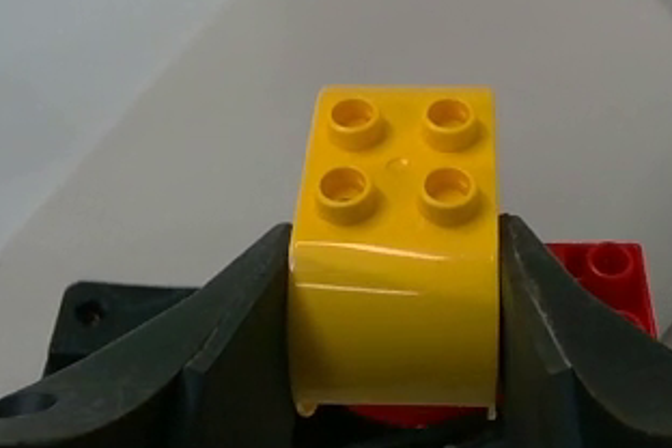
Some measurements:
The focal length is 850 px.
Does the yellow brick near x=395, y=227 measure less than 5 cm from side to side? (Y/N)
Y

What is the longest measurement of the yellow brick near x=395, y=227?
I'd say 5.3 cm.

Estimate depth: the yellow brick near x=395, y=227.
Looks like 12.9 cm.

